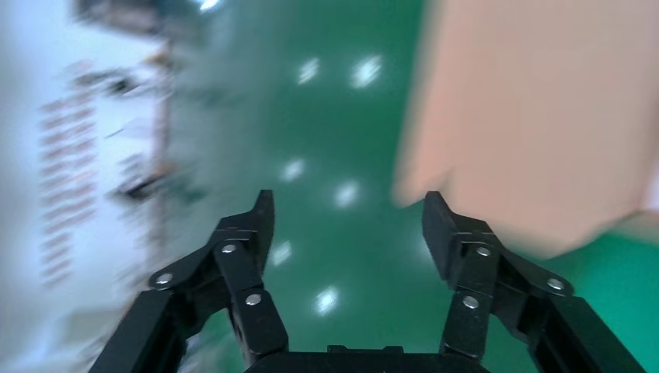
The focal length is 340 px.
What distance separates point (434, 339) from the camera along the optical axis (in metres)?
0.36

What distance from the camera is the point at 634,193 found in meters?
0.24

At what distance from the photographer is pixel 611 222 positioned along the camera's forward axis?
0.812 feet

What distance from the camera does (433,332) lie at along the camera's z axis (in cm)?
36.5

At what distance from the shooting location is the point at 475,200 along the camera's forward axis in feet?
1.06
